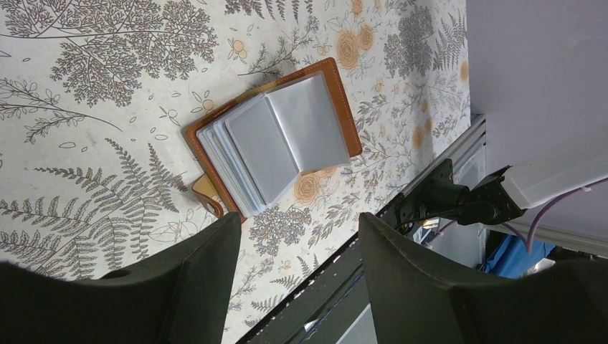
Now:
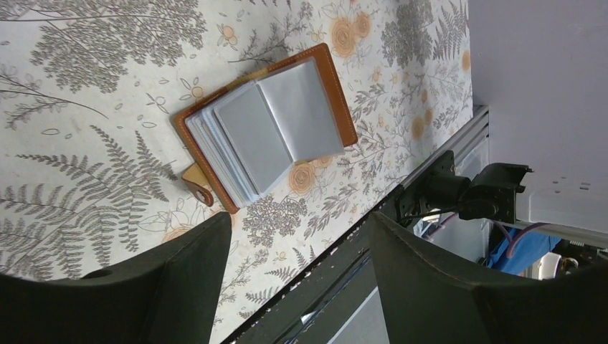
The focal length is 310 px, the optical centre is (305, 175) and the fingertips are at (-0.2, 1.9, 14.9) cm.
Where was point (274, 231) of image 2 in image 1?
[280, 240]
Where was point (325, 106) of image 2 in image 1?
[333, 118]
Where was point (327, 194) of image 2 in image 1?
[330, 203]
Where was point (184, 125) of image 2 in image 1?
[195, 137]
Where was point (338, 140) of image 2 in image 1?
[344, 150]
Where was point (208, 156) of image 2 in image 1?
[217, 167]
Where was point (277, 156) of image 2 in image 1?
[284, 167]
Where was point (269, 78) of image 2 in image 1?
[278, 91]
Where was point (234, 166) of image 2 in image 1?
[243, 176]
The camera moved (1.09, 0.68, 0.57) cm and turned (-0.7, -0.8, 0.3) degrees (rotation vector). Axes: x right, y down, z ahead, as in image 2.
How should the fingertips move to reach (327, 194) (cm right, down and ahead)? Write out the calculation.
In image 1: (330, 203)
Lens distortion: small
Without the rotation = (330, 203) rotated by (0.7, 0.8, -0.3) degrees = (334, 199)
Shift in x = 334 - 327 = 7 px, too small to triangulate
Depth by eye ≈ 38.4 cm
Right of the camera = (x - centre x) · depth / focal length = (327 - 305) · 38.4 / 310 = 2.7 cm
Down from the camera = (y - centre y) · depth / focal length = (194 - 175) · 38.4 / 310 = 2.4 cm
From the fingertips = (right, down, depth) - fingertips = (2.7, 2.4, 38.4) - (-0.2, 1.9, 14.9) = (2.9, 0.5, 23.5) cm
Would closing now pinch that exact spot? no
